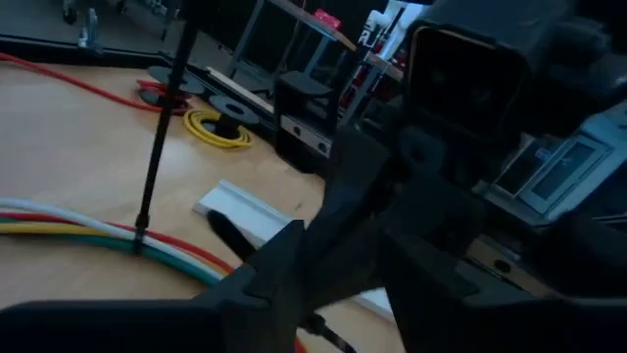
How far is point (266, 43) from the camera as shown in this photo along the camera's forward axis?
327.2cm

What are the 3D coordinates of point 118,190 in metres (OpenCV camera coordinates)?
(-0.145, 0.008, 0.231)

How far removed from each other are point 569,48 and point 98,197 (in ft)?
0.871

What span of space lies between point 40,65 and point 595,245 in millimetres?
454

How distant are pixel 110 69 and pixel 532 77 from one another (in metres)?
0.450

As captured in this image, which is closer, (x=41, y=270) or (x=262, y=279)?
(x=262, y=279)

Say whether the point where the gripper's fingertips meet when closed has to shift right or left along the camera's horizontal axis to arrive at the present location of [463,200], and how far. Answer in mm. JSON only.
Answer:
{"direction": "right", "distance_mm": 48}

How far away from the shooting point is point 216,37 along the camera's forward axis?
140.64 inches

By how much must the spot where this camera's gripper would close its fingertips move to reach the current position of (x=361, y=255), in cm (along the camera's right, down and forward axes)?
(0.7, 0.9, 0.9)

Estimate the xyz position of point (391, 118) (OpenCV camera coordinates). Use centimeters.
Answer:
(3.7, -3.0, 15.4)

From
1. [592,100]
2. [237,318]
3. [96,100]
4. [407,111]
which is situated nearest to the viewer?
[237,318]

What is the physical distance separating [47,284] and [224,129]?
268 mm

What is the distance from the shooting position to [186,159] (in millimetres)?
316

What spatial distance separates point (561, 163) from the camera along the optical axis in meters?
3.950

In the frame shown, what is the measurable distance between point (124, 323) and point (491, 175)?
0.475 ft

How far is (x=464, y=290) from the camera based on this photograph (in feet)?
0.200

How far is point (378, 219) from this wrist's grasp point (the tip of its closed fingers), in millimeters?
24

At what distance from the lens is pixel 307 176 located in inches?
17.09

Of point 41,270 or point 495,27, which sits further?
point 41,270

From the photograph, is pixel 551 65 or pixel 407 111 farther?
pixel 407 111

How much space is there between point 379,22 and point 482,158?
2.422m

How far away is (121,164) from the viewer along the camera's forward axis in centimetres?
25.9

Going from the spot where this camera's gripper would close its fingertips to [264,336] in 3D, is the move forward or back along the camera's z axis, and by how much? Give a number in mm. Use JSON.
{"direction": "back", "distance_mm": 56}

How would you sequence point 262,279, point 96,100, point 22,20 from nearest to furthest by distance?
1. point 262,279
2. point 96,100
3. point 22,20

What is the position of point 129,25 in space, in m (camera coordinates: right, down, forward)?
(-1.850, -1.533, 3.119)

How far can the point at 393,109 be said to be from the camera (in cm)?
15.6

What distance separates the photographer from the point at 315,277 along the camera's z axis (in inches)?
4.45
